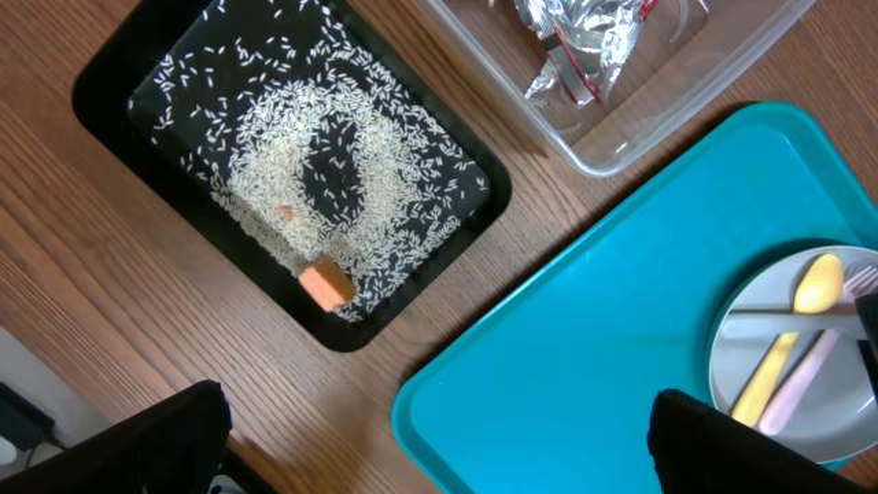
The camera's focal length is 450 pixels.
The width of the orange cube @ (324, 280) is 0.04 m.
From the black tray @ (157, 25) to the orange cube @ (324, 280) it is 0.21 m.
